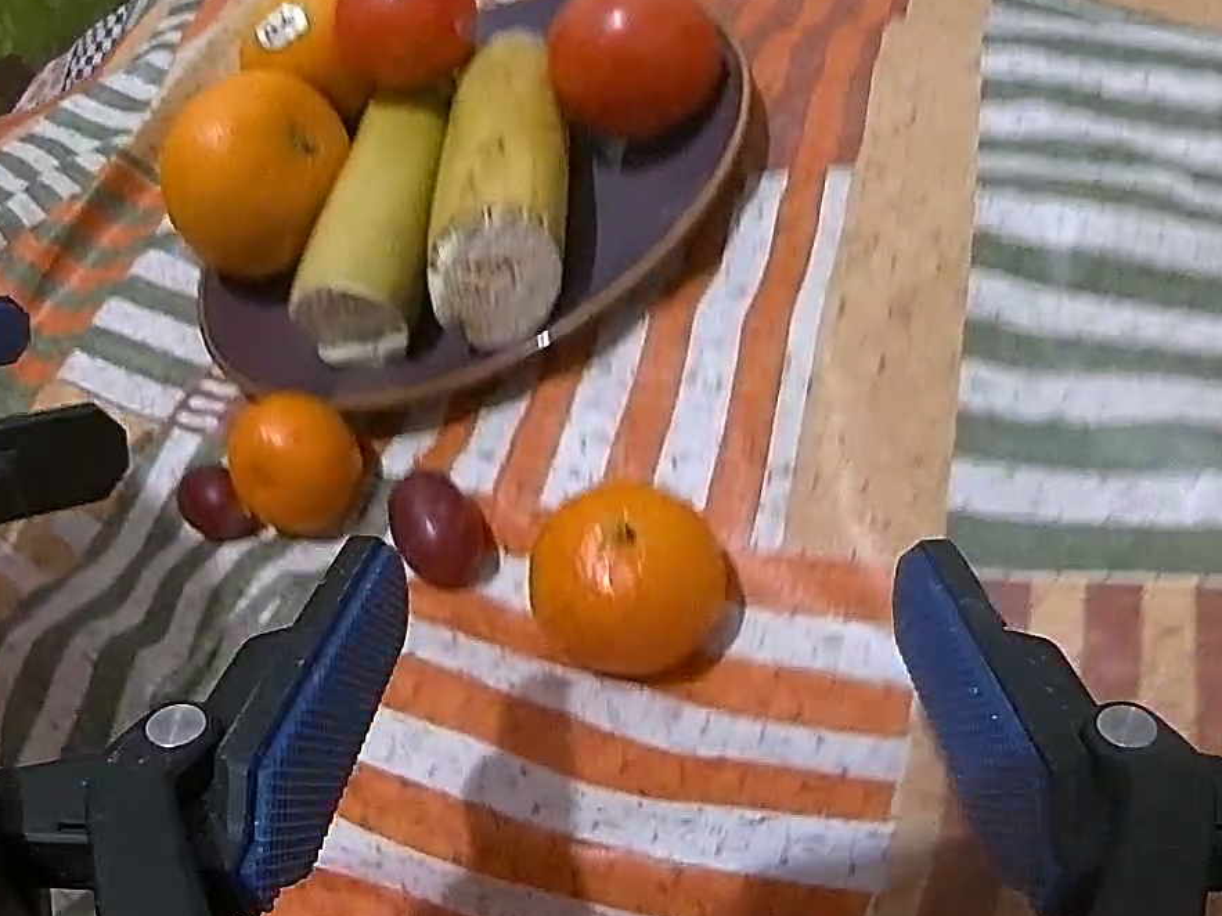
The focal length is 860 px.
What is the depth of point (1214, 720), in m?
0.124
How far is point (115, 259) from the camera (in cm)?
30.7
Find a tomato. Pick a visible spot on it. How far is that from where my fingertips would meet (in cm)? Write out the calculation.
Where the fingertips would meet: at (652, 581), depth ≈ 12.9 cm
Tomato: at (635, 54), depth ≈ 22.4 cm
Ahead = object depth - fingertip depth = 22.4 - 12.9 = 9.5 cm
Right of the fingertips ≈ -0.4 cm
Down from the fingertips ≈ -11.6 cm
Straight-line distance = √(ahead² + right² + down²) = √(9.5² + (-0.4)² + (-11.6)²) = 15.0 cm
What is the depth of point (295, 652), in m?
0.086
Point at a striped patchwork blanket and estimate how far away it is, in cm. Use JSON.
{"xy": [1058, 273], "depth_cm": 19.3}
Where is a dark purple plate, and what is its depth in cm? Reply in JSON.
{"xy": [635, 211], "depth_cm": 22.5}
